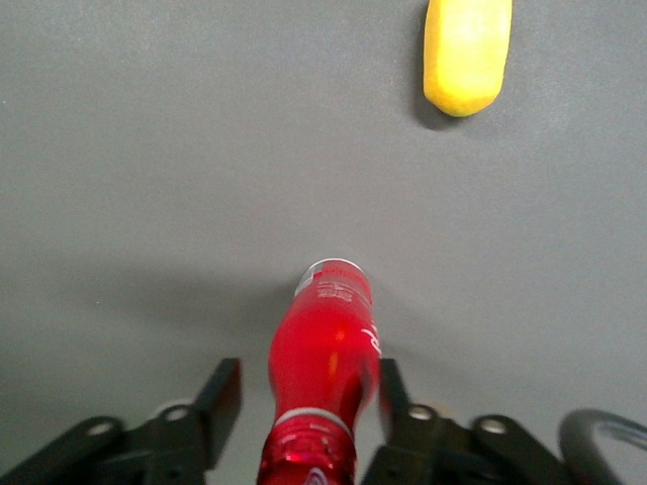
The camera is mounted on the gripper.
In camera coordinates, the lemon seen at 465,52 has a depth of 215mm.
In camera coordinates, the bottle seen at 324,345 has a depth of 153mm.
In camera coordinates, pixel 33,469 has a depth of 85mm.
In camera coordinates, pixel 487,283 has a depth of 279mm.
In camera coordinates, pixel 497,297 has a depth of 281mm.
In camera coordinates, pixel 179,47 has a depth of 260mm.
